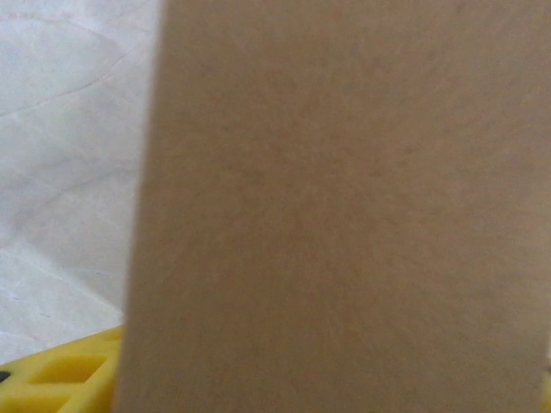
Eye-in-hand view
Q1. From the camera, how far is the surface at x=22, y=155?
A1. 16.5 centimetres.

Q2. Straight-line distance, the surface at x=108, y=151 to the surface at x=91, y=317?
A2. 8.7 centimetres.

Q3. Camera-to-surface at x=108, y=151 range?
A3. 17.3 centimetres.

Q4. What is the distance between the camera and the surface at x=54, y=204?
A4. 16.9 centimetres.

